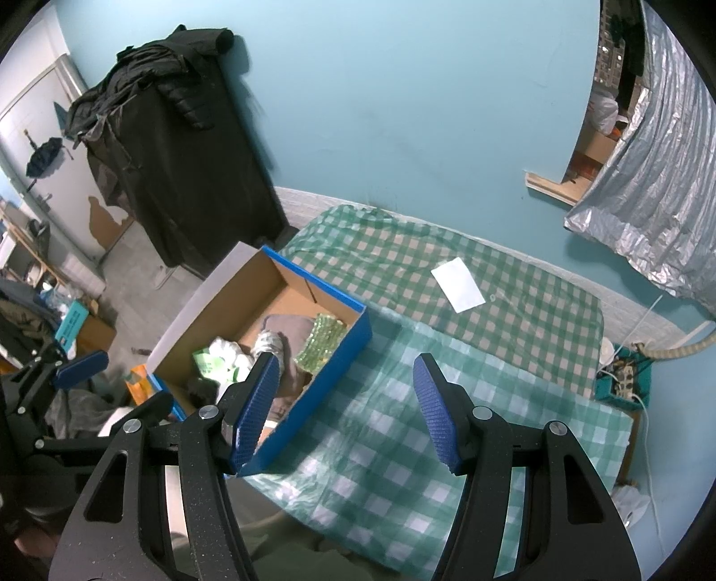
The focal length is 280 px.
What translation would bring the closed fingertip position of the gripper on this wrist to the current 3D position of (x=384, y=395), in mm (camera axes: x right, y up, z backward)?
(59, -131, -284)

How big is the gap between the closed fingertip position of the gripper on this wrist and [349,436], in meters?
0.320

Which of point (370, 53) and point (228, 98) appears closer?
point (370, 53)

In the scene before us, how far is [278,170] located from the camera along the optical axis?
109.7 cm

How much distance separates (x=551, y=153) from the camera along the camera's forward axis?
49.7 centimetres

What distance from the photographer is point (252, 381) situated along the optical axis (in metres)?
0.098

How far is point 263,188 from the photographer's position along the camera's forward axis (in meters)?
1.156

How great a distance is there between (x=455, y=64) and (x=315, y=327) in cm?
66.3

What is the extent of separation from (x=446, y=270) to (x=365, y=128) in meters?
0.533

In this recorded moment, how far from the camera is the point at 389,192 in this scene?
3.070ft

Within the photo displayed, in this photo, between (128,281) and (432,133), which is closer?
(432,133)

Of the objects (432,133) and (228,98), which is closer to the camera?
(432,133)

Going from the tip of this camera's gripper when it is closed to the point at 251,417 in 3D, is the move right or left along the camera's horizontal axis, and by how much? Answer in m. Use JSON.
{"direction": "left", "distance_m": 0.034}

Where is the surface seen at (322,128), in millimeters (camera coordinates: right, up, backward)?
(-80, 540, -808)

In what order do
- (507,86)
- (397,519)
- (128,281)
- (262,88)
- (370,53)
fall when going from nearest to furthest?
(397,519) → (507,86) → (370,53) → (262,88) → (128,281)

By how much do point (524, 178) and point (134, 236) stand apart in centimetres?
287.2

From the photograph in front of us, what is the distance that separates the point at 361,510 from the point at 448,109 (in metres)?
0.869

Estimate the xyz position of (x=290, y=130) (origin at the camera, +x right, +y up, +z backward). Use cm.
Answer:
(-20.5, 58.0, -87.3)

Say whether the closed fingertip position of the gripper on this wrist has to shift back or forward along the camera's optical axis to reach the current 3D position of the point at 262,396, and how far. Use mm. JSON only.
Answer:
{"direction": "back", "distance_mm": 31}

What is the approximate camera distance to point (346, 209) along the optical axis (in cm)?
106.7

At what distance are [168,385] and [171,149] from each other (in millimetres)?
741

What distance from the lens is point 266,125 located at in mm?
893

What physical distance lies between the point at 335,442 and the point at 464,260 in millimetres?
738

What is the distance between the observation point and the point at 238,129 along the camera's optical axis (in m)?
0.884

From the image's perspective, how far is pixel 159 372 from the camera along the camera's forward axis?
0.374 metres

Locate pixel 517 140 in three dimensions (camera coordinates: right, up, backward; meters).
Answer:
(0.437, 0.381, -0.529)

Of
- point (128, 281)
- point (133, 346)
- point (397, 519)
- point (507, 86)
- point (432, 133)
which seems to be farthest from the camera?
point (128, 281)
